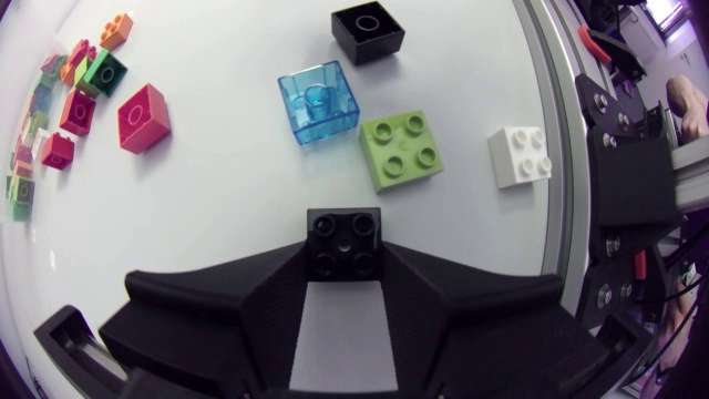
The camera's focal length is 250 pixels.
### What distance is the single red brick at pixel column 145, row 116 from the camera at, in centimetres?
11.5 centimetres

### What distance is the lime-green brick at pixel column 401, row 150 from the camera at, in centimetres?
11.2 centimetres

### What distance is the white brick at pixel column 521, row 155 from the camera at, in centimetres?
11.2 centimetres

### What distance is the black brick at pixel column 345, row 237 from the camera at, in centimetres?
10.3 centimetres

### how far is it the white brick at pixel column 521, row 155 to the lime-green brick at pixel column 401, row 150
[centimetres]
7.0 centimetres

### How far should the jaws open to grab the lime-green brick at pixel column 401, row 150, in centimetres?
3.3 centimetres

